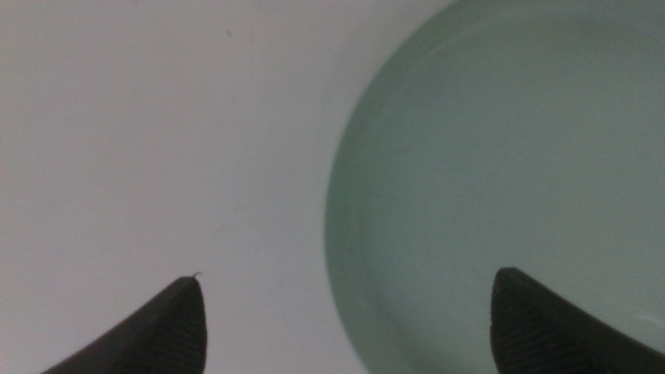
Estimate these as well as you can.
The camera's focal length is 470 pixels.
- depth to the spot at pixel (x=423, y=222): 18.5 centimetres
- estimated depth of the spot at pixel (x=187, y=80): 17.7 centimetres
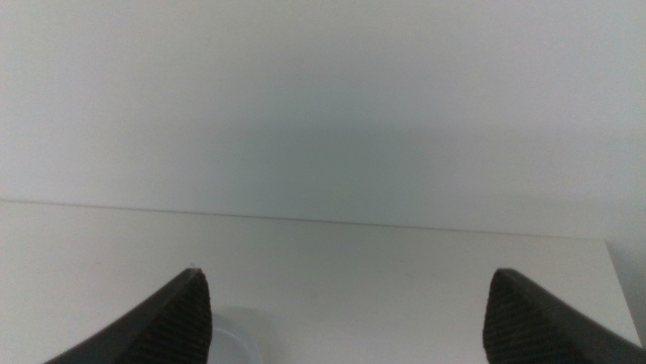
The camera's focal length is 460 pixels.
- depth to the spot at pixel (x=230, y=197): 73.8 centimetres
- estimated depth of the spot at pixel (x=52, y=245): 69.0 centimetres
